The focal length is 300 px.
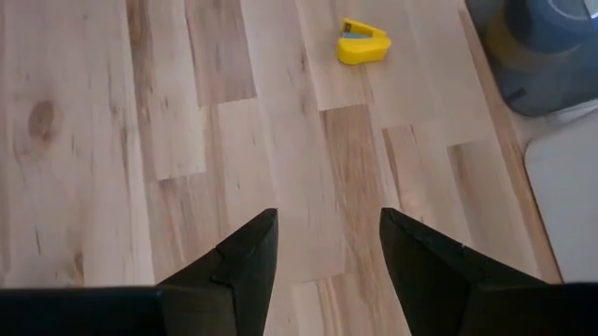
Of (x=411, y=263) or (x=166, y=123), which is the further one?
(x=166, y=123)

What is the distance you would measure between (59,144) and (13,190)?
0.041m

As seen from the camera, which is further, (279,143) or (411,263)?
(279,143)

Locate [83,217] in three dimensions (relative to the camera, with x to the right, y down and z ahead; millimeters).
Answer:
(-150, 33, 201)

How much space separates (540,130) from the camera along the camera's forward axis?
23.6cm

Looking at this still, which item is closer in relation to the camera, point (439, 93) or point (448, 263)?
point (448, 263)

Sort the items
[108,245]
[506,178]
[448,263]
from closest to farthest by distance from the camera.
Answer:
[448,263] → [108,245] → [506,178]

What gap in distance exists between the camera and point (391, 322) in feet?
0.664

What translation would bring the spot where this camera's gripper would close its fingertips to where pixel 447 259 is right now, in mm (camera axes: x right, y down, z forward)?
(21, 2, -42)

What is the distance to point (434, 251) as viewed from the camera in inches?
2.80

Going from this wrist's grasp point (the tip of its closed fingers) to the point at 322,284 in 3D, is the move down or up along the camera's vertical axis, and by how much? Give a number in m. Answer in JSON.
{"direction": "down", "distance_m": 0.060}

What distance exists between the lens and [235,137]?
0.718ft

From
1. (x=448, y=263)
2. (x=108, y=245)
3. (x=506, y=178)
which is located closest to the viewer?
(x=448, y=263)

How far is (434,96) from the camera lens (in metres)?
0.236

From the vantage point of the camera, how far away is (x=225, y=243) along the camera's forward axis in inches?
3.03

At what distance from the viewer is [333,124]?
0.226m

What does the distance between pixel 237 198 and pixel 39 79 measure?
0.554ft

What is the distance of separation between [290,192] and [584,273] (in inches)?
7.82

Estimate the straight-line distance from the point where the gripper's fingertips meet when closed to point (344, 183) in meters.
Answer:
0.110

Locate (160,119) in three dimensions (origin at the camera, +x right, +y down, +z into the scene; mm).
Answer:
(-106, -36, 218)

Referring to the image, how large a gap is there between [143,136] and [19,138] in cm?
8.4

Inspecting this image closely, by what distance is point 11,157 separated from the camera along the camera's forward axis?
205mm

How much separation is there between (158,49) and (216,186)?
4.54 inches

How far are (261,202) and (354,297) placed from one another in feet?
0.298

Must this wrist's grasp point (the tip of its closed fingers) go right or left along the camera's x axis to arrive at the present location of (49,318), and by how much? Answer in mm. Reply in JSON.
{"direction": "left", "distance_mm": 41}

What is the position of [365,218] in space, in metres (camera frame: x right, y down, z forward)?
(0.042, 0.036, 0.214)

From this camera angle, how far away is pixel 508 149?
0.231 m
